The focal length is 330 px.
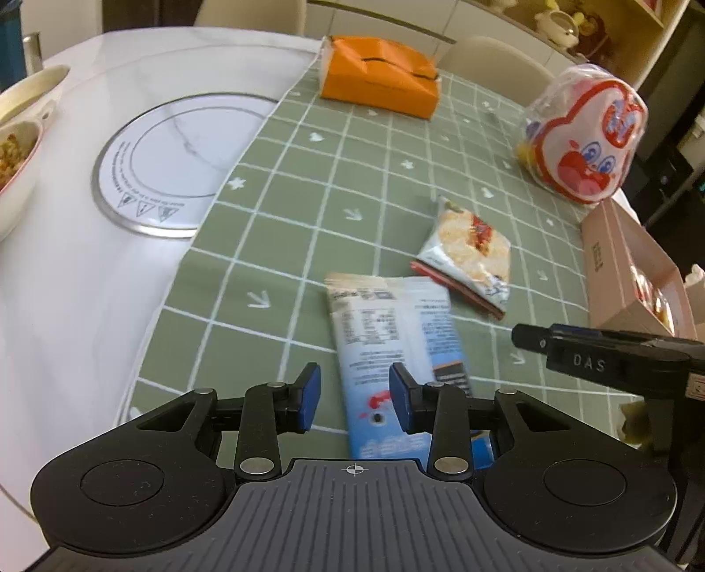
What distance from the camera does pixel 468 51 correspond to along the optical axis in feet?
2.212

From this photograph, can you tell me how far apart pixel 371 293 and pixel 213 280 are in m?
0.105

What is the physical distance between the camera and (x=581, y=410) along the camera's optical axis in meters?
0.226

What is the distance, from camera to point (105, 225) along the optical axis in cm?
20.7

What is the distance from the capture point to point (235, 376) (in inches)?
6.99

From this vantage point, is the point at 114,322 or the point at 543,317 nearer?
the point at 114,322

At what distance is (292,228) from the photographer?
24.4 cm

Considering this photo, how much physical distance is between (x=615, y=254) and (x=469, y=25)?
3.746 ft

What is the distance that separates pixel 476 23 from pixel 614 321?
1225 millimetres

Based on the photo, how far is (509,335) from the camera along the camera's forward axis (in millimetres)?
246

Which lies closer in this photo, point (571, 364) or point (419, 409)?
point (419, 409)

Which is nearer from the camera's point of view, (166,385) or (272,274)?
(166,385)

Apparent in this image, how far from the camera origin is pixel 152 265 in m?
0.203

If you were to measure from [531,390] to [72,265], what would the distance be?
369mm

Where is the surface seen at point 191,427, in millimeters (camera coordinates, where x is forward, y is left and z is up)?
(70, 40, -34)

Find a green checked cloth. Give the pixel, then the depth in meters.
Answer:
[353,176], 0.295 meters

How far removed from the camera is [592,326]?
27.9 centimetres

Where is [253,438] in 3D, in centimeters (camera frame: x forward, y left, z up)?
(7.0, 2.3, -3.5)
